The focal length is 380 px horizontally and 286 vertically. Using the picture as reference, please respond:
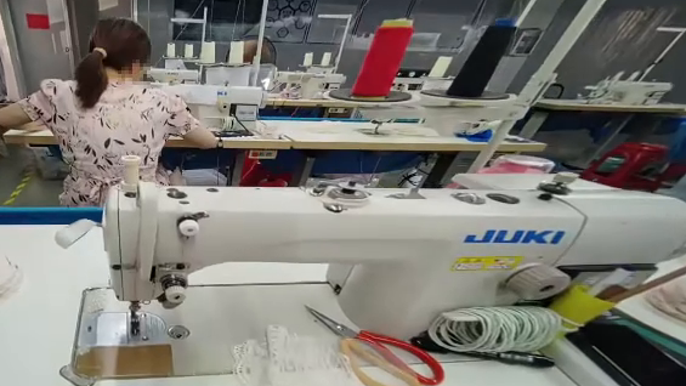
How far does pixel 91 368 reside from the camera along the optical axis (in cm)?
27.9

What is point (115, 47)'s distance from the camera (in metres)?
1.018

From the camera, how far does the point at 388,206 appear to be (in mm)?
377

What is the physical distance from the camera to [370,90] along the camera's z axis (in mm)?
637

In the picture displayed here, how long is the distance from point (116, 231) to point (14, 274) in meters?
0.273

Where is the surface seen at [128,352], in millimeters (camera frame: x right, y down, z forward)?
(-200, 211, 315)

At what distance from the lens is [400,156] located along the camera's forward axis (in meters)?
2.224

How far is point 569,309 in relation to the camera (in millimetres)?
487

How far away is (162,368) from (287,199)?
249 millimetres

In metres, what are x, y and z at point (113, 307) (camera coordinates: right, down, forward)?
(-0.253, 0.173, 0.376)

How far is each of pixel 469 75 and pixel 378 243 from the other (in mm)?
420

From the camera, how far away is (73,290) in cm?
38.7

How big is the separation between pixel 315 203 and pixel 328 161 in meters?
1.816

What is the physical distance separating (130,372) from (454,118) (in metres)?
2.071

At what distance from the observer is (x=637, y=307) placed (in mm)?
731

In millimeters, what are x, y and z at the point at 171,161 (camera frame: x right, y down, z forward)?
(-727, -226, 1682)

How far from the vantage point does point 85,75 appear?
942 millimetres
